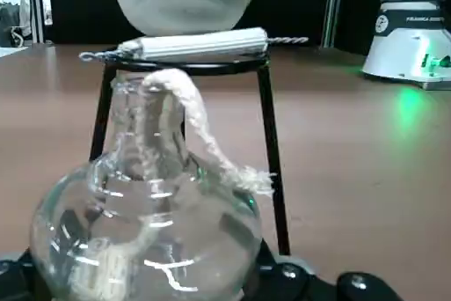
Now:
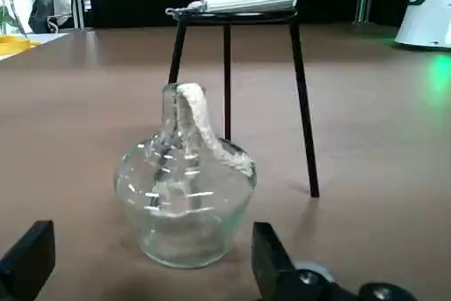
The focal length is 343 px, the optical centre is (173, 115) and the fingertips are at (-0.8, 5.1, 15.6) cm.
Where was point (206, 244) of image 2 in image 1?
out of view
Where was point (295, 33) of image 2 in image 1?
[265, 81]
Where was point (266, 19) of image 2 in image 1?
[226, 72]
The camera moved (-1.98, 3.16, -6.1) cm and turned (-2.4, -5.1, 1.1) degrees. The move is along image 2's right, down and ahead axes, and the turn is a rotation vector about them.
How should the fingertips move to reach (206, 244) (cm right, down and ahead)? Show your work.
Same point in image 1: out of view, so can't triangulate
Depth ≈ 17.3 cm
Right of the camera = (x - centre x) · depth / focal length = (206 - 173) · 17.3 / 343 = 1.7 cm
Down from the camera = (y - centre y) · depth / focal length = (244 - 115) · 17.3 / 343 = 6.5 cm
Offset = (right, down, depth) - fingertips = (1.7, 6.5, 17.3) - (-0.8, 5.1, 15.6) = (2.5, 1.4, 1.7) cm
Is that point where the fingertips would close? no
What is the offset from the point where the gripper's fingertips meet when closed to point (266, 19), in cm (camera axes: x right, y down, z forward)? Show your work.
Same point in image 1: (226, 72)
Lens distortion: small
Corrected for the turn = (226, 72) rotated by (2.4, 5.1, -1.1) degrees = (257, 55)
Disparity in y = 55 - 19 = 36 px
Pixels from centre = 55 - 115 = -60 px
Depth = (focal length · move down - pixels from centre · move ahead) / disparity = (343 · 3.16 - (-60) · (-6.1)) / 36 = (1083.88 - 366) / 36 = 717.88 / 36 = 19.9 cm
Right of the camera = (x - centre x) · depth / focal length = (266 - 173) · 19.9 / 343 = 5.4 cm
Down from the camera = (y - centre y) · depth / focal length = (19 - 115) · 19.9 / 343 = -5.6 cm
Offset = (right, down, depth) - fingertips = (5.4, -5.6, 19.9) - (-0.8, 5.1, 15.6) = (6.2, -10.7, 4.3) cm
Is that point where the fingertips would close? no
